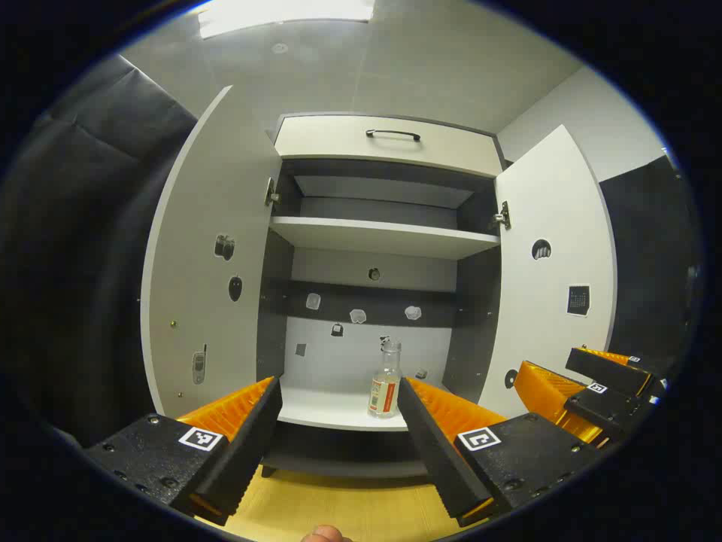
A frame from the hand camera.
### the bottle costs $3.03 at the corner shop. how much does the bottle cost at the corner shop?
$3.03

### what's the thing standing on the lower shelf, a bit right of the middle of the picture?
a clear glass bottle

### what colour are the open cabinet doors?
the open cabinet doors are white.

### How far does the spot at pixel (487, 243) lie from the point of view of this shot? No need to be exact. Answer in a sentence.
From the viewpoint of this photo, the spot at pixel (487, 243) is 465 mm away.

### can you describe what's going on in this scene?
a small cabinet stands with both doors wide open, showing shelves, a bottle and a bunch of stickers on the inside. black and orange gripper jaws reach in from the bottom of the view, and there's a bright light on the ceiling.

